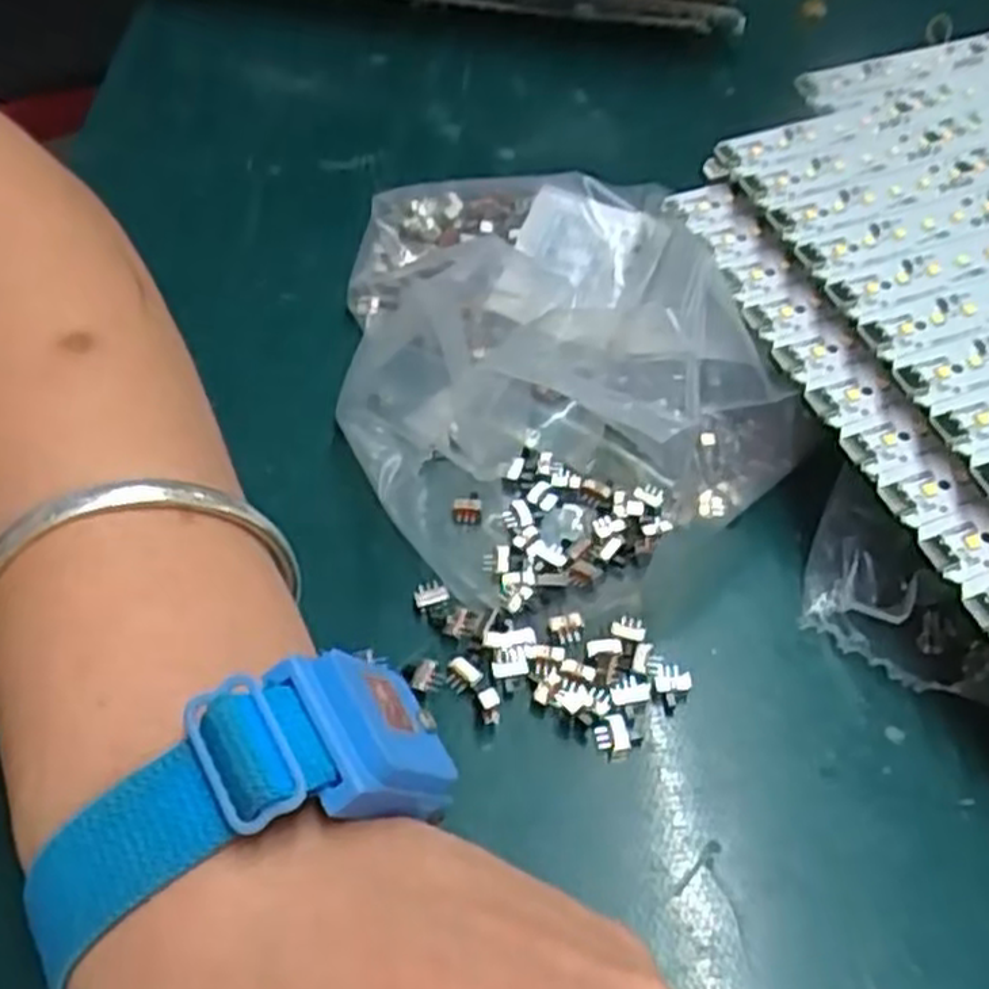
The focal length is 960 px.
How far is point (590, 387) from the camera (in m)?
0.293
